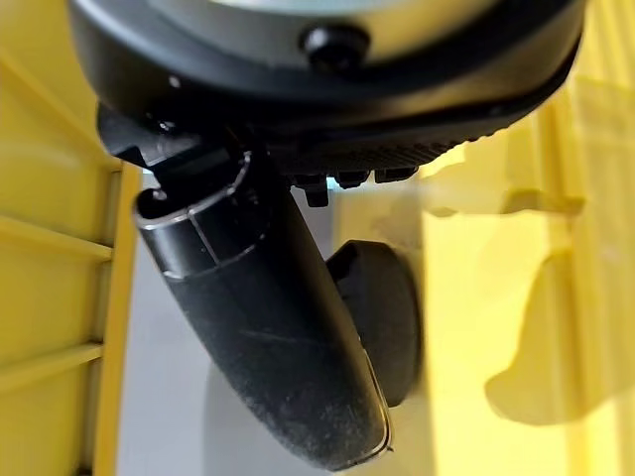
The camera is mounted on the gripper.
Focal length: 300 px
> Any idea how far the spot at (x=626, y=297) is from the spot at (x=544, y=30)?
(a) 7.2 inches
(b) 4.2 inches
(b)
> Straight-line distance, the spot at (x=394, y=329) to the spot at (x=551, y=303)?
(a) 2.7 inches
(b) 4.0 inches
(c) 1.3 inches
(d) 1.9 inches
(b)
> Who is nearer to the camera, the spot at (x=394, y=329) or the spot at (x=594, y=82)?
(a) the spot at (x=594, y=82)
(b) the spot at (x=394, y=329)
(a)
> Is the spot at (x=535, y=319) farther from the camera than the spot at (x=334, y=401)?
(a) Yes
(b) No
(a)
